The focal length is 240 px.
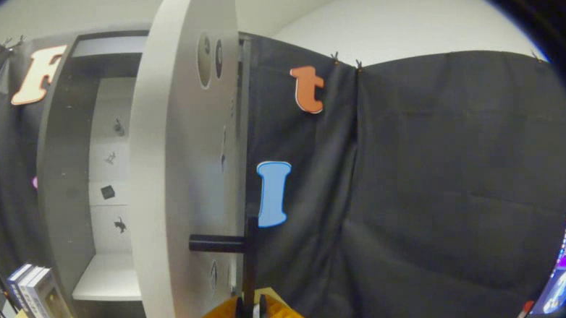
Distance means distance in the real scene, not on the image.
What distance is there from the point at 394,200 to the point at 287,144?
1.638 feet

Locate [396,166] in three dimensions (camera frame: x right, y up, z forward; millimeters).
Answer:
(469, -15, 910)

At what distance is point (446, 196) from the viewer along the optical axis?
0.717 metres

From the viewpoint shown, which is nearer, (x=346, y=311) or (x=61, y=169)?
(x=61, y=169)

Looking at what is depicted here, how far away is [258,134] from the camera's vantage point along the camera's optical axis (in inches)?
31.99

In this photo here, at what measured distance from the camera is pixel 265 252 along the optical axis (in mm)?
824

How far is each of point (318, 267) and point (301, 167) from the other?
528 millimetres

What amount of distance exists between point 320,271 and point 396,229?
418 millimetres

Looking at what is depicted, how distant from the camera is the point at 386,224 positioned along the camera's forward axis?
0.889 metres

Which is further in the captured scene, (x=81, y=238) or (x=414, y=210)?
(x=414, y=210)

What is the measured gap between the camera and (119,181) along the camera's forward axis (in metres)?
0.541

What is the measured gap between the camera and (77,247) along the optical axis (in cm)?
34.4

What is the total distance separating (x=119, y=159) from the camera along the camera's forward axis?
0.550 m

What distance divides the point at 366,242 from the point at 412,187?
342 millimetres

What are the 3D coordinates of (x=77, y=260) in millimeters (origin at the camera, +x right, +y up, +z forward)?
(-446, -228, 325)

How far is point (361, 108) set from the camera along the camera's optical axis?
1.088 metres

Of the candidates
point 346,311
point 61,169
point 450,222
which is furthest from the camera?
point 346,311
